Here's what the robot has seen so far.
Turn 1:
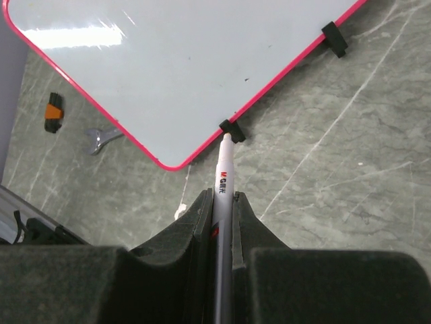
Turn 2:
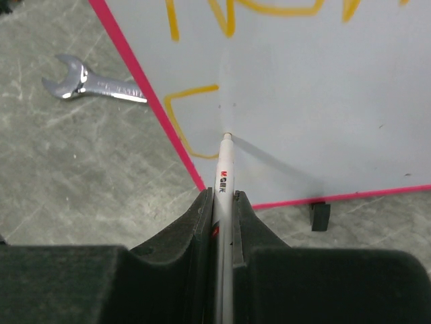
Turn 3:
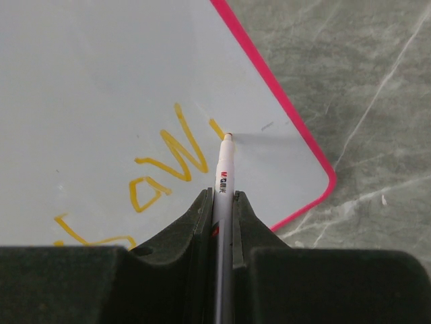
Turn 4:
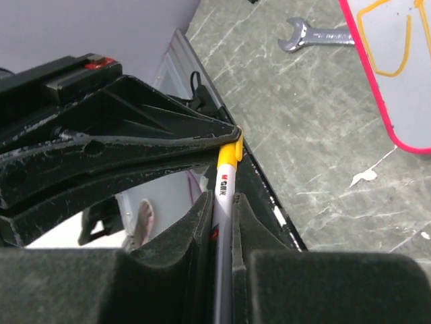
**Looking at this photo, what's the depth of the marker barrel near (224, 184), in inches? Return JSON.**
{"result_in": 5.5}

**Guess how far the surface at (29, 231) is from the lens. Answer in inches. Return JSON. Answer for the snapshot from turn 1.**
{"result_in": 23.3}

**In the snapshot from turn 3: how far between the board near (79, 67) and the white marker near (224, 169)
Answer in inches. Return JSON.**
{"result_in": 3.4}

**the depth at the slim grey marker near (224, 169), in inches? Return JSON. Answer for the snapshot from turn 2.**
{"result_in": 5.9}

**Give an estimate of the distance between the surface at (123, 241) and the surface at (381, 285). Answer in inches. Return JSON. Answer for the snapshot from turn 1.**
{"result_in": 19.2}

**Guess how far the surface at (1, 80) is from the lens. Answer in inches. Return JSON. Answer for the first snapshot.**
{"result_in": 26.4}

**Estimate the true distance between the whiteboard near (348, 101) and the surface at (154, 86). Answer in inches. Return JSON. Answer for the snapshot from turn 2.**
{"result_in": 4.2}

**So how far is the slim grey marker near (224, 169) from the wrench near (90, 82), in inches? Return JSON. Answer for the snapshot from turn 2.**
{"result_in": 8.9}

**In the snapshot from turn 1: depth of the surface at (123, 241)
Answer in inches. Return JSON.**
{"result_in": 18.8}

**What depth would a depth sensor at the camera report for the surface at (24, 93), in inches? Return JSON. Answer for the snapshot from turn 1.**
{"result_in": 26.2}

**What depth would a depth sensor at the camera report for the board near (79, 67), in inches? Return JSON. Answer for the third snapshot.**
{"result_in": 5.8}

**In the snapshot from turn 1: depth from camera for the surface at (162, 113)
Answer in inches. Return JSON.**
{"result_in": 14.4}

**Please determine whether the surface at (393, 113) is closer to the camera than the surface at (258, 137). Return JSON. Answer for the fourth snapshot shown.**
{"result": true}

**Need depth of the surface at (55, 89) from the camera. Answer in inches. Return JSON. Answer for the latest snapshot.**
{"result_in": 5.8}

